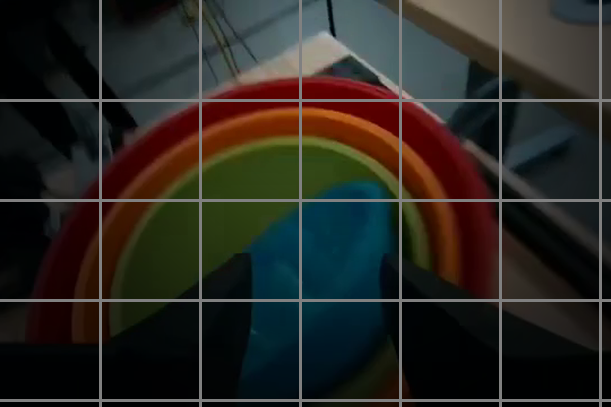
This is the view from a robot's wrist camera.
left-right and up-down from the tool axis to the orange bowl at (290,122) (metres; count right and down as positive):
-0.003, -0.017
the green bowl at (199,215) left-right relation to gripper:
left
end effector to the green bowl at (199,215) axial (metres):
0.159
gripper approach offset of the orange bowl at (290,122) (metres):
0.180
